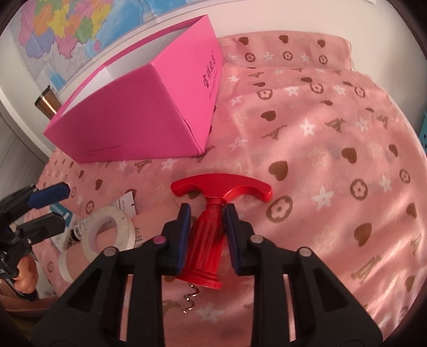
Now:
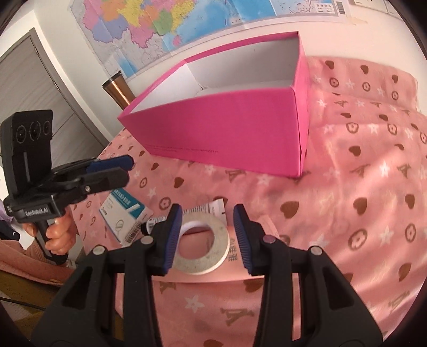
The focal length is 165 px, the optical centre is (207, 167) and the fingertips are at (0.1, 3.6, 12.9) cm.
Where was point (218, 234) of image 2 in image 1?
[121, 225]
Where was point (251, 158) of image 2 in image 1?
[152, 145]
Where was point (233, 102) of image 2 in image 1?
[111, 94]
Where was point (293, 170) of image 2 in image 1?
[193, 148]
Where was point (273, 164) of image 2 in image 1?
[173, 147]
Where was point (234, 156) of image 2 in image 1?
[136, 145]
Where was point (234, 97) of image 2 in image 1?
[110, 88]
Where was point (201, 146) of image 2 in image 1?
[108, 144]
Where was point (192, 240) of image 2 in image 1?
[105, 236]
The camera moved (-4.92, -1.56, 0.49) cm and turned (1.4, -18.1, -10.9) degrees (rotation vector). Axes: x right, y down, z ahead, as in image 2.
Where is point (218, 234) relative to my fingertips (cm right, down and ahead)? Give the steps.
Same point in image 1: (121, 225)
Lens distortion: too large to triangulate
Estimated depth ≈ 12.7 cm
Right of the camera ≈ 0.9 cm
Down from the camera ≈ 5.5 cm
Offset = (right, down, depth) - fingertips = (0.9, 5.5, 12.7) - (0.1, 3.6, 12.9) = (0.8, 1.9, -0.2) cm
Between the fingers? maybe
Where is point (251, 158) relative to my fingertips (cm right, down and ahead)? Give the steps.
Same point in image 1: (152, 145)
Lens distortion: too large to triangulate
Estimated depth ≈ 17.1 cm
Right of the camera ≈ 4.8 cm
Down from the camera ≈ -1.0 cm
Offset = (right, down, depth) - fingertips = (4.8, -1.0, 17.1) - (0.1, 3.6, 12.9) = (4.7, -4.6, 4.2) cm
Between the fingers? no
